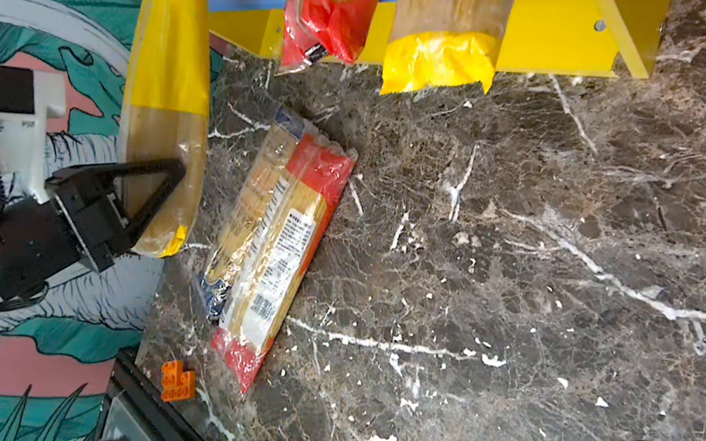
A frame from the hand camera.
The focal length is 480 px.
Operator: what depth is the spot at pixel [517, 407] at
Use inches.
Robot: About 15.5 inches.
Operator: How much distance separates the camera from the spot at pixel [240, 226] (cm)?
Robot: It's roughly 61.1 centimeters from the lens.
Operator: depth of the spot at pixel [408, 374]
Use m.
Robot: Around 0.462 meters.
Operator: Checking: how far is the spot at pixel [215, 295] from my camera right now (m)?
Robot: Roughly 0.623 meters from the viewpoint.
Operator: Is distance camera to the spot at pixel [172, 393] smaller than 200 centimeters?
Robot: Yes
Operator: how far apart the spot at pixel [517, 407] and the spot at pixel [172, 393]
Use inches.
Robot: Just about 18.9 inches.
